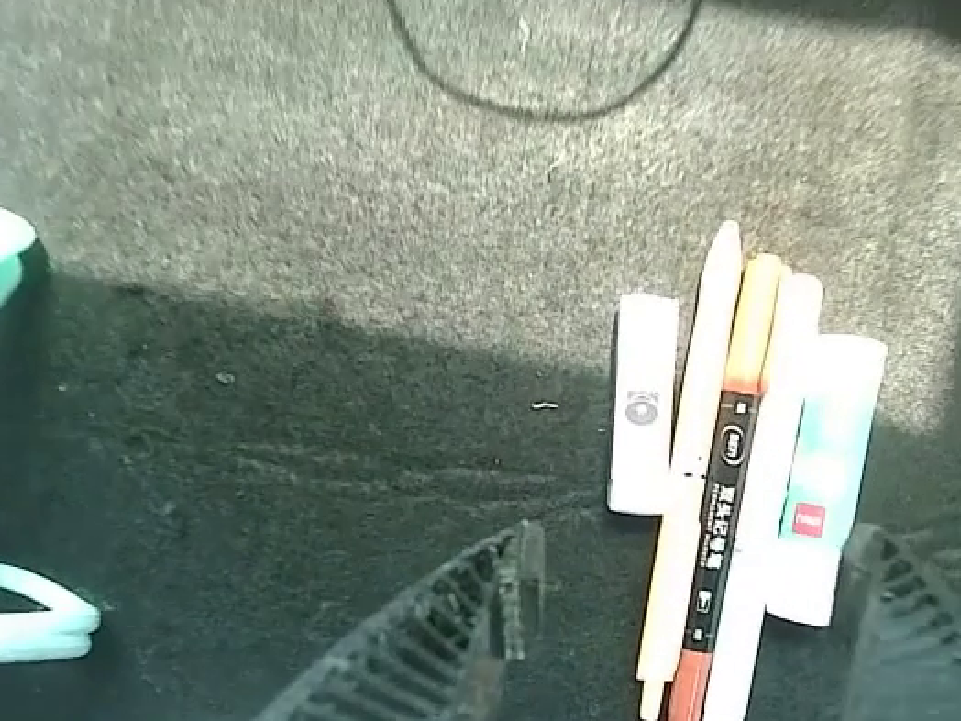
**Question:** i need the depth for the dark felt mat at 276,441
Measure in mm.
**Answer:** The estimated depth of the dark felt mat at 276,441 from the camera is 245 mm.

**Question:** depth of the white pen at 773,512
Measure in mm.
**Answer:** Relative to the camera, the white pen at 773,512 sits at a depth of 239 mm.

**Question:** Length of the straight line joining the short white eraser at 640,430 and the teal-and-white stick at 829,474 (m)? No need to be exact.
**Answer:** From the short white eraser at 640,430 to the teal-and-white stick at 829,474 it is 0.05 m.

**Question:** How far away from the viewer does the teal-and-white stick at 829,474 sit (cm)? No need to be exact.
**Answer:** Measured from the camera, the teal-and-white stick at 829,474 is 23 cm away.

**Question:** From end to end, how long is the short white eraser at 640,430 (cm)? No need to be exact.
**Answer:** Measured along its longest side, the short white eraser at 640,430 is about 6 cm.

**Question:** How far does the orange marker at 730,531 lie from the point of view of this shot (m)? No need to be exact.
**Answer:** The camera is separated from the orange marker at 730,531 by 0.24 m.

